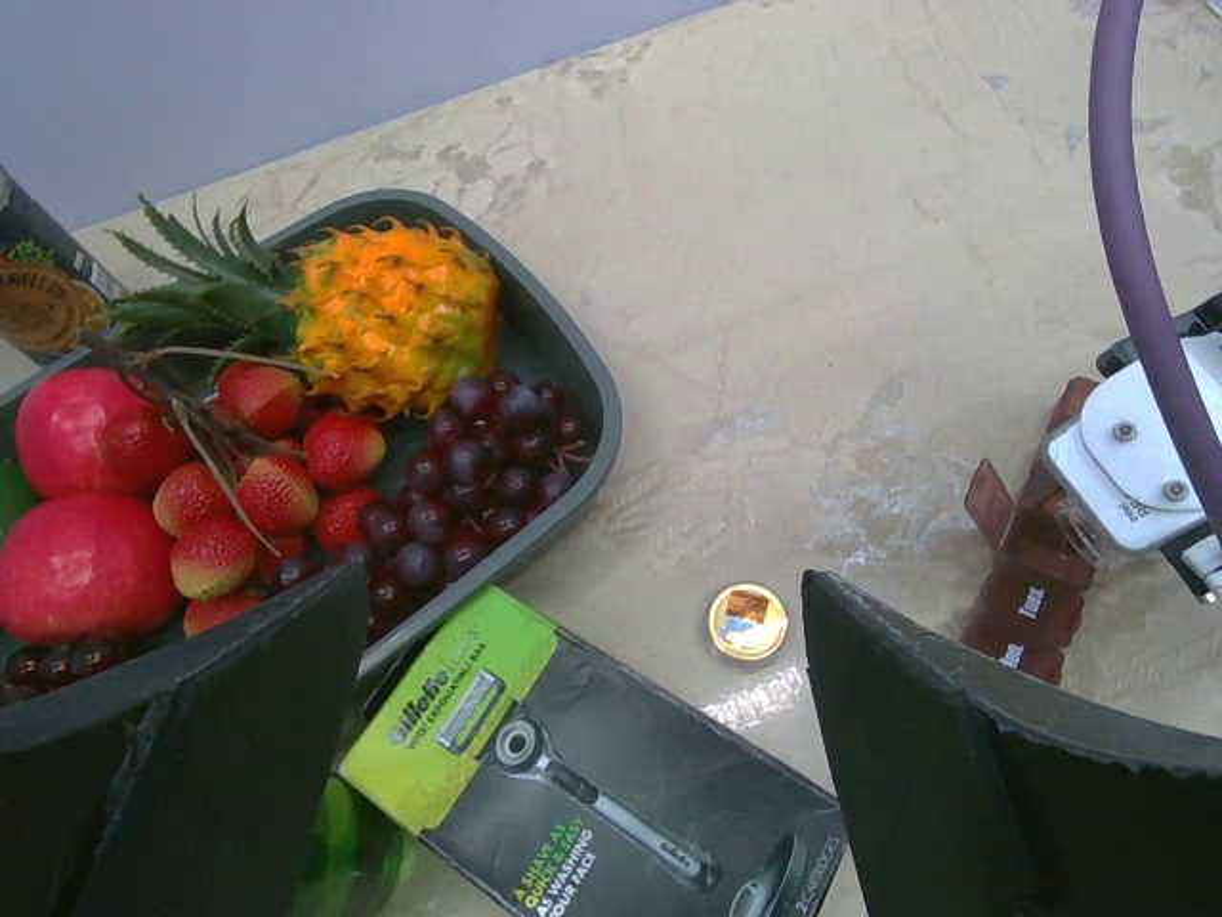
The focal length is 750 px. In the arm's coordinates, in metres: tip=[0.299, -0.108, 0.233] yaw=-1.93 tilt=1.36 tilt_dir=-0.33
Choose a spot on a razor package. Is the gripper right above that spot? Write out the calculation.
Razor package: at (583, 793)
Spot straight below the gripper: (653, 735)
Offset right in the picture ≈ -0.027 m
Offset up in the picture ≈ -0.021 m
Picture right, in the arm's axes = (cos(yaw), sin(yaw)) = (cos(-1.93), sin(-1.93)) = (-0.352, -0.936)
Picture up, in the arm's axes = (-sin(yaw), cos(yaw)) = (0.936, -0.352)
Move = offset right × picture right + offset up × picture up = -0.027 × (-0.352, -0.936) + (-0.021) × (0.936, -0.352) = (-0.010, 0.033) m
Target = tip + move = (0.299, -0.108) + (-0.010, 0.033) = (0.289, -0.075) m
Distance to move = √((-0.010)² + 0.033²) = 0.034 m
Lined up (within 0.02 m)? 0.034 ≥ 0.02, so no
